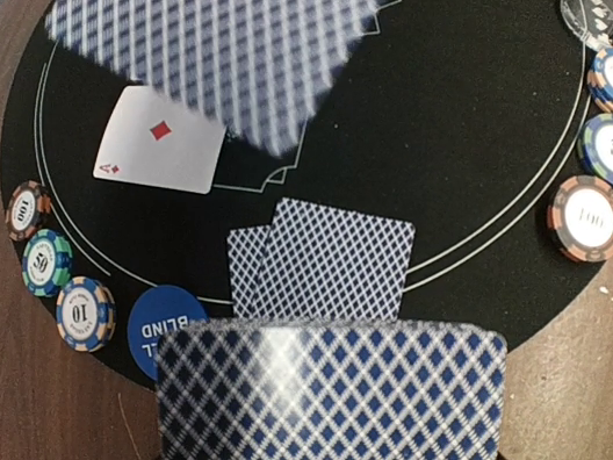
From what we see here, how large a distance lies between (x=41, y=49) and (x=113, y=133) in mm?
155

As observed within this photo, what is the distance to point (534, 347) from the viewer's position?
0.479 feet

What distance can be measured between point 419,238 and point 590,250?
7.8 centimetres

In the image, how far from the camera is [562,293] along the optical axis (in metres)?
0.145

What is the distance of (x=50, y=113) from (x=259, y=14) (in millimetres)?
261

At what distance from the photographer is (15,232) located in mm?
207

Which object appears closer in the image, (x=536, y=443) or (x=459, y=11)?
(x=536, y=443)

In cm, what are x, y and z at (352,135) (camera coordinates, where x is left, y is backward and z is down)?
(-2.2, -18.1, -4.5)

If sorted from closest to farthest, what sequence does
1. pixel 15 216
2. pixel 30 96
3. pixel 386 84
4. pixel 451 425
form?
pixel 451 425
pixel 386 84
pixel 15 216
pixel 30 96

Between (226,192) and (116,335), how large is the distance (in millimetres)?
96

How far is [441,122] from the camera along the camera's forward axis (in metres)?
0.173

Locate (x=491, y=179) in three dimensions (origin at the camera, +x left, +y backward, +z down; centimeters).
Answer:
(-8.4, -16.3, -2.3)

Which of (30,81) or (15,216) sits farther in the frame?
(30,81)

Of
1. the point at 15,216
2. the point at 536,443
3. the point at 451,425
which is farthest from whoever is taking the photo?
the point at 15,216

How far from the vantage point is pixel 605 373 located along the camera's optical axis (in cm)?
13.5

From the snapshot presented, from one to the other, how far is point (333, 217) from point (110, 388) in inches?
5.97

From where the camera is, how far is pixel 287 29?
0.056 meters

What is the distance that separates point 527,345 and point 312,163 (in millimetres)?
129

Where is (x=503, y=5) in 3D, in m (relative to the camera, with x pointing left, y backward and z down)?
(-0.112, -0.180, -0.130)

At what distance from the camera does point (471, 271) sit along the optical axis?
0.514 feet

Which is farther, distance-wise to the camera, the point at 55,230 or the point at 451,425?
the point at 55,230

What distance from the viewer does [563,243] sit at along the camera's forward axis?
0.140 meters

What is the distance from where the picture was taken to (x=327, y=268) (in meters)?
0.168
